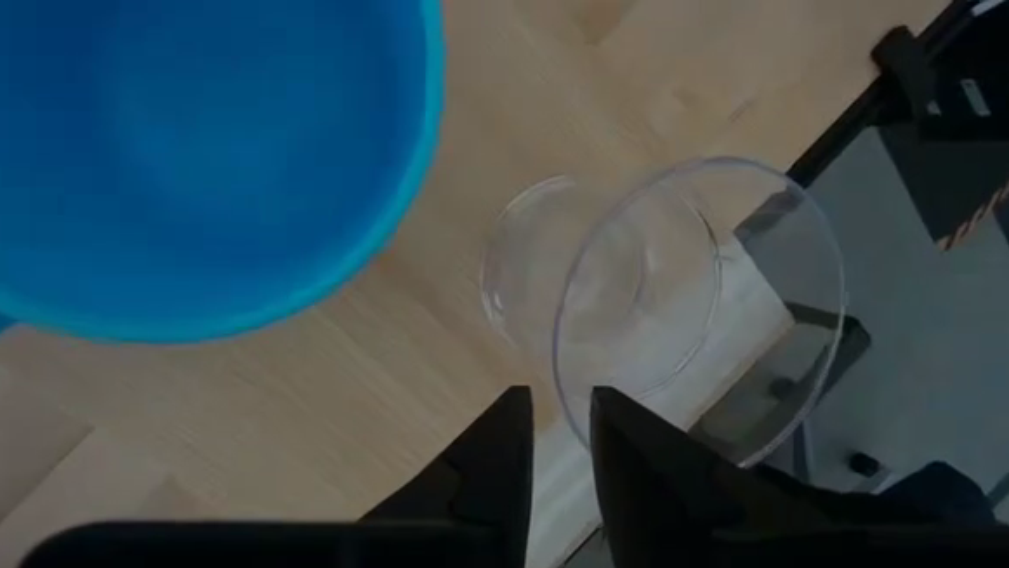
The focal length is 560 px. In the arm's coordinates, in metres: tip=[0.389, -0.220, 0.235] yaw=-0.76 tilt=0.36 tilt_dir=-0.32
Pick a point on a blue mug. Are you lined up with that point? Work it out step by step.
Blue mug: pixel (193, 136)
Going straight down, the gripper lands at: (458, 324)
Gap right in the image ~ -0.075 m
Gap up in the image ~ 0.058 m
Image right, in the arm's axes = (cos(yaw), sin(yaw)) = (cos(-0.76), sin(-0.76)) = (0.725, -0.689)
Image up, in the arm's axes = (-sin(yaw), cos(yaw)) = (0.689, 0.725)
Move = gap right * image right + gap up * image up = -0.075 * (0.725, -0.689) + 0.058 * (0.689, 0.725) = (-0.014, 0.094) m
New position = tip + move = (0.389, -0.220) + (-0.014, 0.094) = (0.375, -0.126) m
Length of the move = sqrt((-0.014)**2 + 0.094**2) = 0.095 m
Lined up (within 0.02 m)? 0.095 >= 0.02, so no
